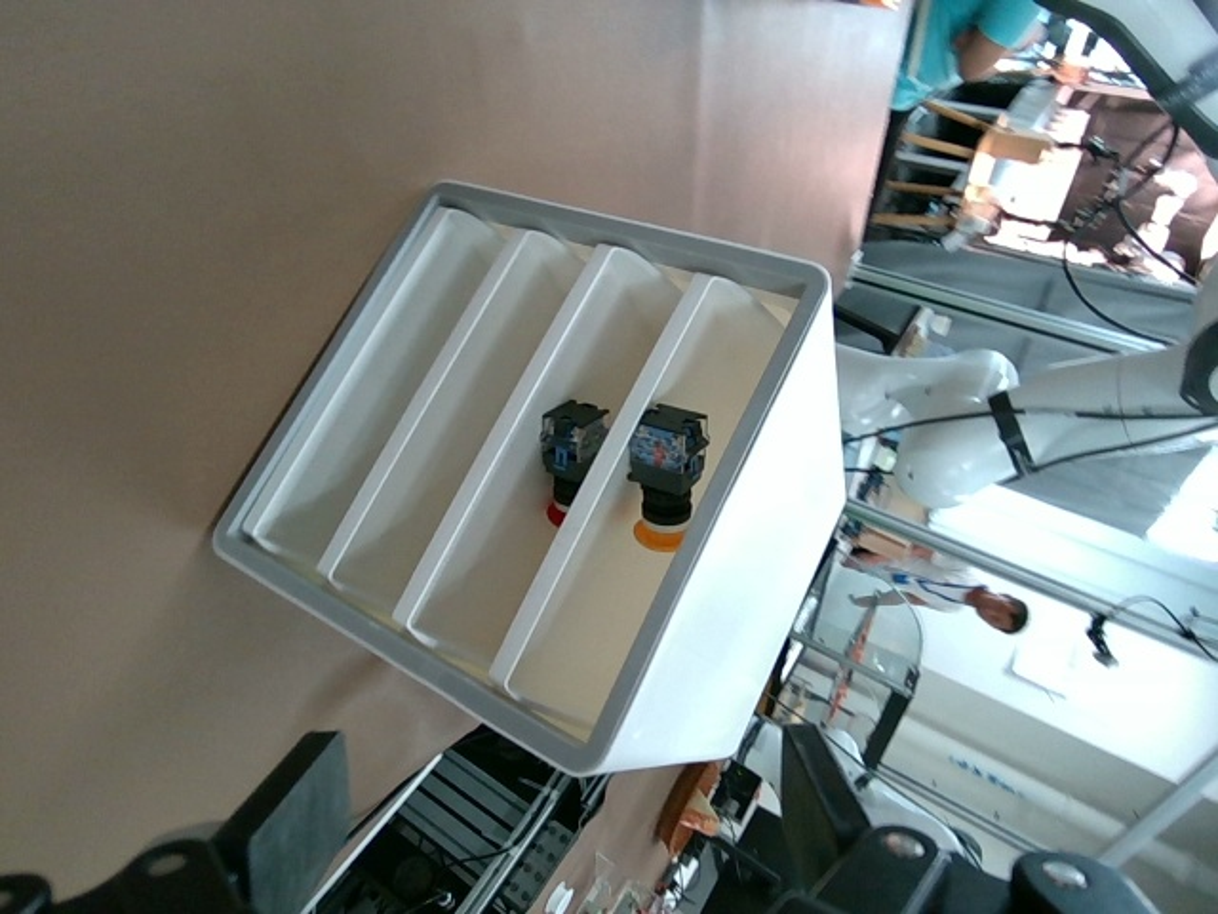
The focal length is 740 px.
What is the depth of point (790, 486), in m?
0.455
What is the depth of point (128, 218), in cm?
35.3
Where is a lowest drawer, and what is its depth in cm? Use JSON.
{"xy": [351, 408], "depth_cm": 48.7}
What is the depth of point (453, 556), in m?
0.411
